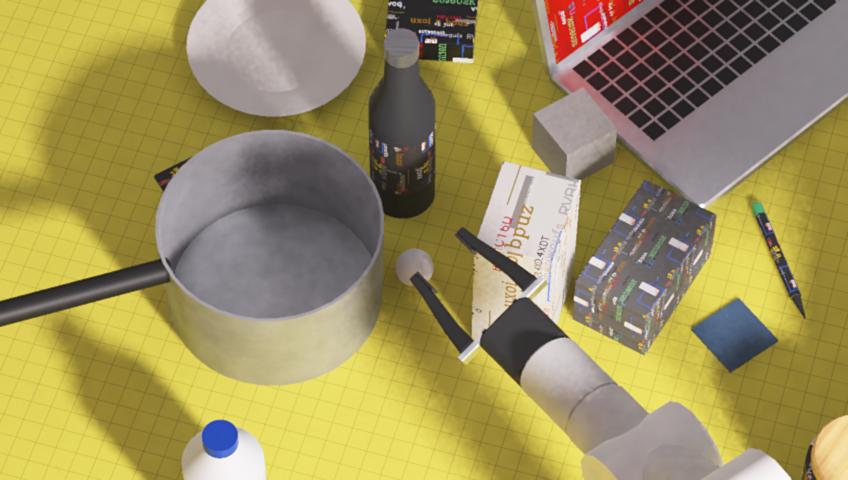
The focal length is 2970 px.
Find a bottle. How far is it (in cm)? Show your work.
Pixel: (402, 130)
Opposite edges: (369, 123), (435, 123)
Apparent size = 435 − 369 = 66 px
Real size ≈ 5.8 cm
Distance from the camera = focal length × real size ÷ apparent size = 2970 × 5.8 ÷ 66 = 261.0 cm
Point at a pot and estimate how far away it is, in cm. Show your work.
Pixel: (256, 259)
Opposite edges: (182, 341), (229, 137)
Apparent size = √((229 − 182)² + (341 − 137)²) = 209 px
Real size ≈ 18.7 cm
Distance from the camera = focal length × real size ÷ apparent size = 2970 × 18.7 ÷ 209 = 265.7 cm
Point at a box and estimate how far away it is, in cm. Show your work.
Pixel: (644, 267)
Opposite edges: (600, 333), (687, 200)
Apparent size = √((687 − 600)² + (333 − 200)²) = 159 px
Real size ≈ 14.2 cm
Distance from the camera = focal length × real size ÷ apparent size = 2970 × 14.2 ÷ 159 = 265.2 cm
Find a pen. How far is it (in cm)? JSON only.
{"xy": [778, 256], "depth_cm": 269.5}
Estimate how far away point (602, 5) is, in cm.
280.1
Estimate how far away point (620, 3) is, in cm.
281.8
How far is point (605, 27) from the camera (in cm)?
282.0
